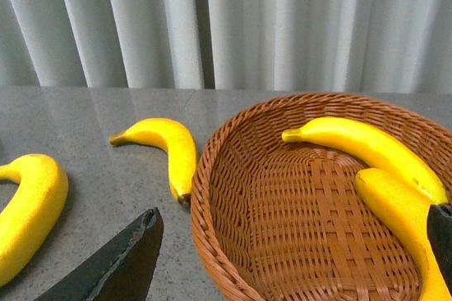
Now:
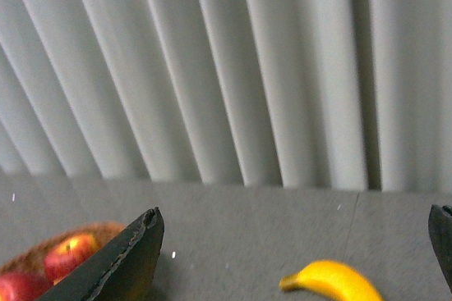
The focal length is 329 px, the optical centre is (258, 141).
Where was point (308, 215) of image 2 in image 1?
[147, 103]
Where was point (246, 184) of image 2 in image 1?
[90, 86]
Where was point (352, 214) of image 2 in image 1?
[186, 102]
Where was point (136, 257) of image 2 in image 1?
on the gripper
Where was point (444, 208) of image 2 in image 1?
on the gripper
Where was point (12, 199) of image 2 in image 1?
out of view
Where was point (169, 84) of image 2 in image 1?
out of view
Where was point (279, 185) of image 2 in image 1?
[125, 86]
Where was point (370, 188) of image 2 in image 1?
[205, 87]
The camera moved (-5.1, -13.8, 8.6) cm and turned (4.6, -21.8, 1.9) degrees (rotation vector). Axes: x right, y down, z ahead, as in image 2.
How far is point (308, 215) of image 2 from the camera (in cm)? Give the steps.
In image 1: (147, 103)
Lens distortion: small
Corrected for the turn = (147, 103) rotated by (-4.6, 21.8, -1.9) degrees = (276, 133)
Shift in y = 133 − 215 = -82 px
Pixels from centre = 133 − 141 = -8 px
Depth = (focal length × move down − pixels from centre × move ahead) ÷ shift = (329 × (-13.8) − (-8) × 8.6) ÷ (-82) = (-4540.2 − (-68.8)) ÷ (-82) = -4471.4 ÷ (-82) = 54.5 cm
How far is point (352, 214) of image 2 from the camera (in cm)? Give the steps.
In image 1: (186, 102)
Lens distortion: small
Corrected for the turn = (186, 102) rotated by (-4.6, 21.8, -1.9) degrees = (312, 129)
Shift in y = 129 − 214 = -85 px
Pixels from centre = 129 − 141 = -12 px
Depth = (focal length × move down − pixels from centre × move ahead) ÷ shift = (329 × (-13.8) − (-12) × 8.6) ÷ (-85) = (-4540.2 − (-103.2)) ÷ (-85) = -4437 ÷ (-85) = 52.2 cm
